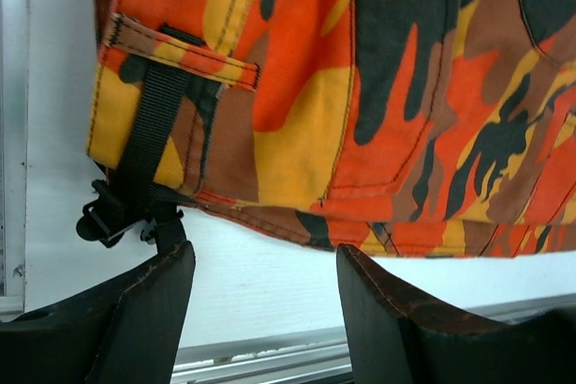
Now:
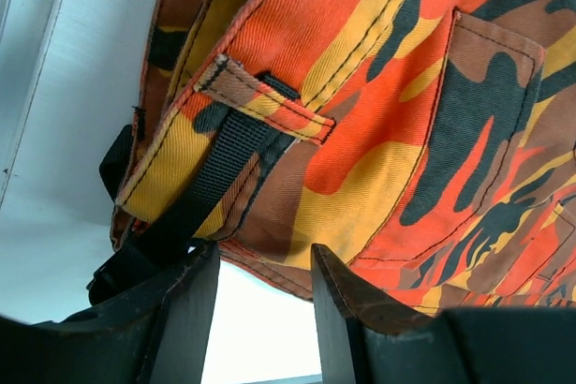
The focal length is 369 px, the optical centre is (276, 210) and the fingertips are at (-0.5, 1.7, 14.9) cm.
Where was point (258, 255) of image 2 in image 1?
[232, 198]
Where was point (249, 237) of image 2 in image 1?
[217, 184]
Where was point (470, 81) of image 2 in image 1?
[382, 0]
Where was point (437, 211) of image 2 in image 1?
[388, 124]
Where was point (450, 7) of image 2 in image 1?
out of view
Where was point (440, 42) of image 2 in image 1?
out of view
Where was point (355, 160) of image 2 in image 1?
[294, 95]
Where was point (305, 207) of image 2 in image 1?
[260, 147]
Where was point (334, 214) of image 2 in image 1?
[288, 146]
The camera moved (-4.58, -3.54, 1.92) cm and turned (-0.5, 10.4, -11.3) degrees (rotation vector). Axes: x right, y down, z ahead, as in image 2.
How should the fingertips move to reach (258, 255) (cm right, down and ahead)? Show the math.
Match in image 1: (232, 198)
Lens distortion: small
Without the rotation = (232, 198) rotated by (0.5, -10.4, 11.3) degrees = (166, 179)
Disparity in x = 166 − 258 = -92 px
Pixels from centre = 166 − 276 = -110 px
Depth = (focal length × move right − pixels from centre × move ahead) / disparity = (369 × (-4.58) − (-110) × 1.92) / (-92) = (-1690.02 − (-211.2)) / (-92) = -1478.82 / (-92) = 16.1 cm
Right of the camera = (x − centre x) × depth / focal length = (258 − 276) × 16.1 / 369 = -0.8 cm
Down from the camera = (y − centre y) × depth / focal length = (255 − 210) × 16.1 / 369 = 2.0 cm
Offset = (right, down, depth) − fingertips = (-0.8, 2.0, 16.1) − (-0.5, 1.7, 14.9) = (-0.3, 0.3, 1.2) cm
Would closing now pinch that exact spot? maybe
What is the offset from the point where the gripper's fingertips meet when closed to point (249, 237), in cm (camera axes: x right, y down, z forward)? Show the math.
Match in image 1: (217, 184)
Lens distortion: small
Without the rotation = (217, 184) rotated by (0.5, -10.4, 11.3) degrees = (153, 161)
Disparity in x = 153 − 249 = -96 px
Pixels from centre = 153 − 276 = -123 px
Depth = (focal length × move right − pixels from centre × move ahead) / disparity = (369 × (-4.58) − (-123) × 1.92) / (-96) = (-1690.02 − (-236.16)) / (-96) = -1453.86 / (-96) = 15.1 cm
Right of the camera = (x − centre x) × depth / focal length = (249 − 276) × 15.1 / 369 = -1.1 cm
Down from the camera = (y − centre y) × depth / focal length = (237 − 210) × 15.1 / 369 = 1.1 cm
Offset = (right, down, depth) − fingertips = (-1.1, 1.1, 15.1) − (-0.5, 1.7, 14.9) = (-0.6, -0.6, 0.2) cm
Would closing now pinch that exact spot? maybe
